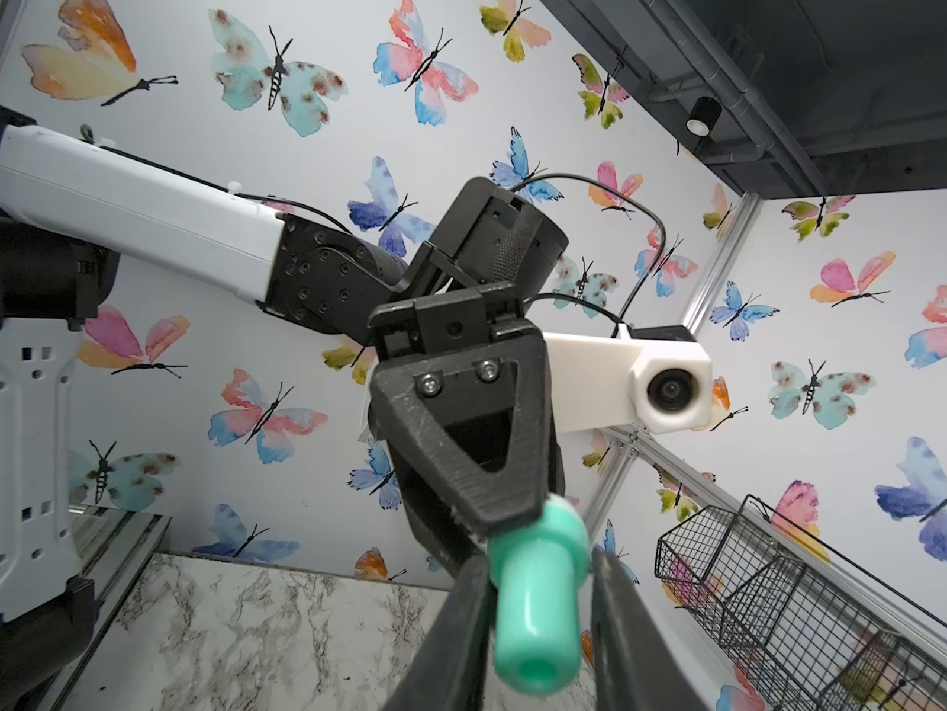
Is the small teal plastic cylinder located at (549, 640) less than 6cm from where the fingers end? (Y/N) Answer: Y
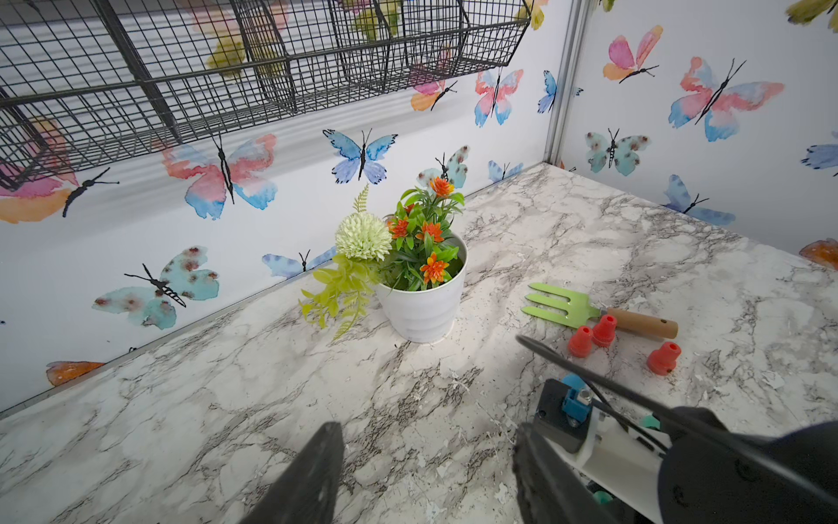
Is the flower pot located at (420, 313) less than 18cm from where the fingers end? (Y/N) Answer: N
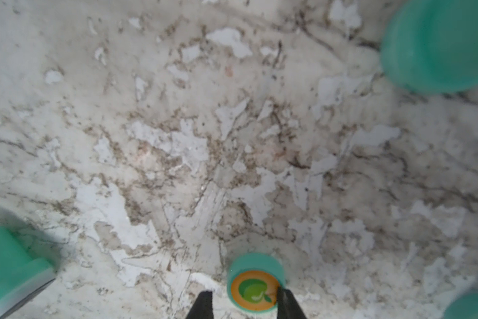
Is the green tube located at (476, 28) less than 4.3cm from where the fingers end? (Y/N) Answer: N
